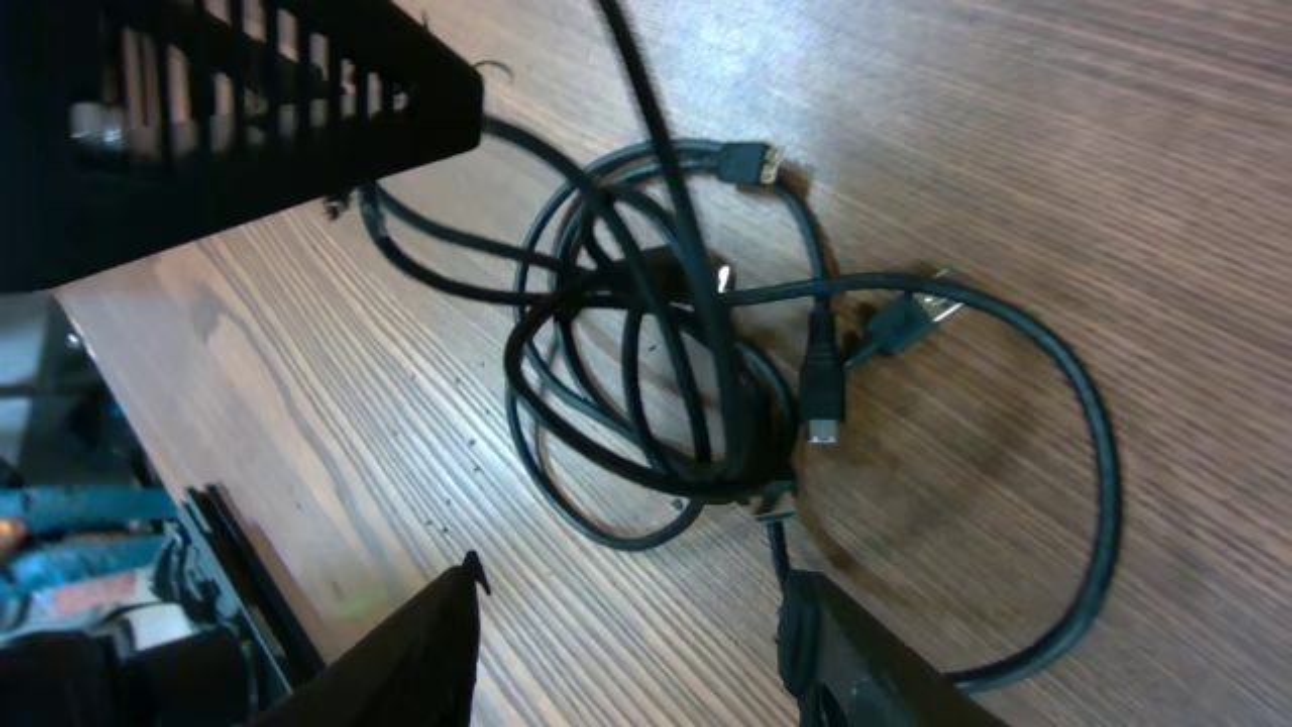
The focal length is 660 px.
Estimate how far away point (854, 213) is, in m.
0.229
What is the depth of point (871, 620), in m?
0.076
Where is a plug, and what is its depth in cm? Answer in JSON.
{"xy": [822, 382], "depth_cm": 21.9}
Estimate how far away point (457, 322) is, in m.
0.342
